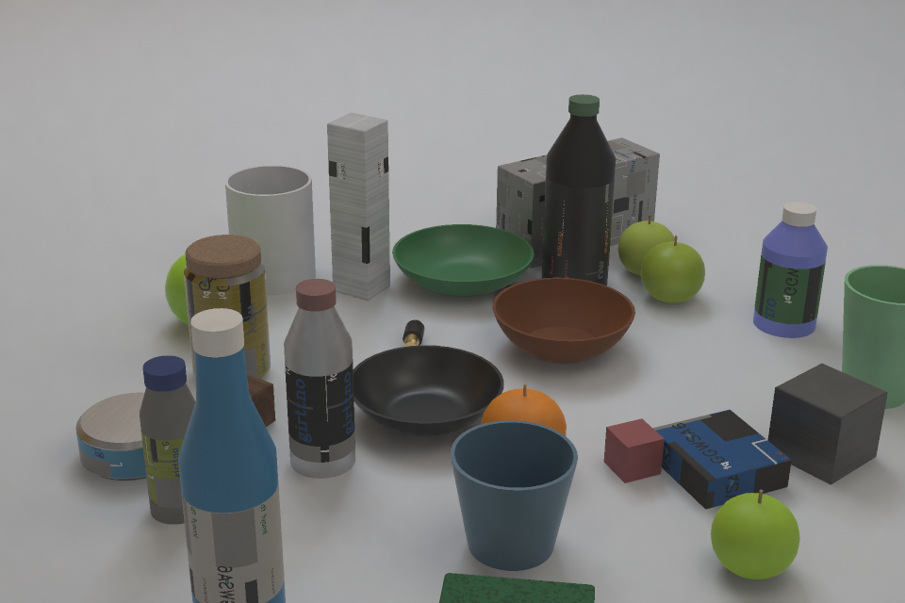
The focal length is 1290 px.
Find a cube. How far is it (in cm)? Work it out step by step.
Pixel: (633, 450)
Opposite edges: (604, 457), (663, 443)
Size in the image = sqrt((663 - 604)^2 + (457 - 443)^2) = 61 px
True size ≈ 4.9 cm
Depth = focal length * true size / size in the image = 1290 * 4.9 / 61 = 103.6 cm
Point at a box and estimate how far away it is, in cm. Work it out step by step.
Pixel: (359, 204)
Opposite edges: (357, 114), (360, 298)
Size in the image = sqrt((360 - 357)^2 + (298 - 114)^2) = 184 px
True size ≈ 18.5 cm
Depth = focal length * true size / size in the image = 1290 * 18.5 / 184 = 129.7 cm
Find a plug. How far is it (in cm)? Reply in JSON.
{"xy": [413, 334], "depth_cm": 120.9}
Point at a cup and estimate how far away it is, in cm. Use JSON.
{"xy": [876, 329], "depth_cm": 108.5}
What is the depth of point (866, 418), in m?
1.017
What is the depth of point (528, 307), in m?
1.247
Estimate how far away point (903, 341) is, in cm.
108.5
